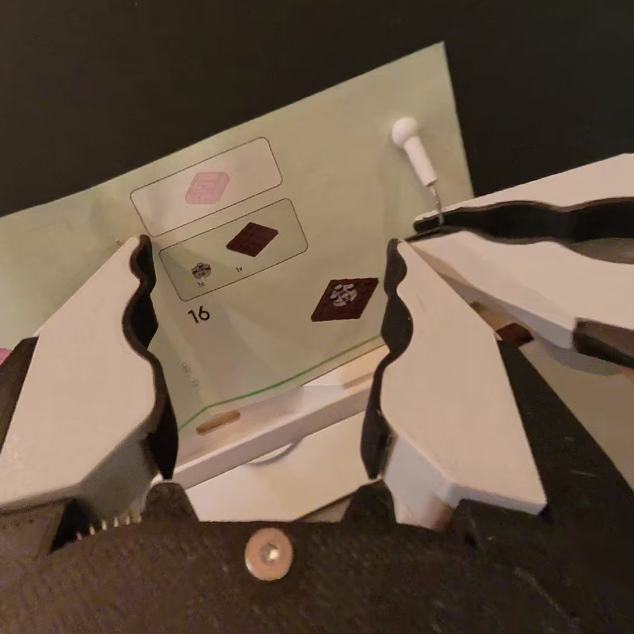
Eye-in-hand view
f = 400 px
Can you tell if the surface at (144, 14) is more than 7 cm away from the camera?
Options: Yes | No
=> Yes
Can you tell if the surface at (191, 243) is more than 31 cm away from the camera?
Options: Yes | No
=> No
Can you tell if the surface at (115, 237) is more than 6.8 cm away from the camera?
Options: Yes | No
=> Yes
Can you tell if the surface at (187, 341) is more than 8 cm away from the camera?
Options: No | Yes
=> Yes
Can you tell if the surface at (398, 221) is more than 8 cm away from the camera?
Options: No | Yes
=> Yes
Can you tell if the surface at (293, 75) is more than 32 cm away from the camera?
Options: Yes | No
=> No
